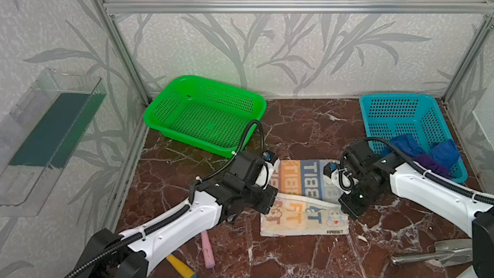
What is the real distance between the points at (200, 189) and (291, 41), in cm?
66.3
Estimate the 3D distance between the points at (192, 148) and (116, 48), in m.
0.414
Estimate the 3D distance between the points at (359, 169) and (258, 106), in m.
0.497
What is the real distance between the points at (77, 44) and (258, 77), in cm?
58.1
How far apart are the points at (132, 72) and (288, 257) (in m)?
0.828
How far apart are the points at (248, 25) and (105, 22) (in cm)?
44.1
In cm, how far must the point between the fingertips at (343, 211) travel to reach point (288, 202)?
15.4
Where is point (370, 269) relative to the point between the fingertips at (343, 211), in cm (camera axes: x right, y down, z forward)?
6.5, 14.4, -3.6
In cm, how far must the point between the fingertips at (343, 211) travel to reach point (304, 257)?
16.3
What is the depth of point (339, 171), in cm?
80.5
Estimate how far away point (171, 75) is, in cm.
120.2
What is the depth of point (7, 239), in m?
0.660
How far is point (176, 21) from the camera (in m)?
1.026
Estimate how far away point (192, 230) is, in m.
0.547
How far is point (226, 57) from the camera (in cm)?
113.9
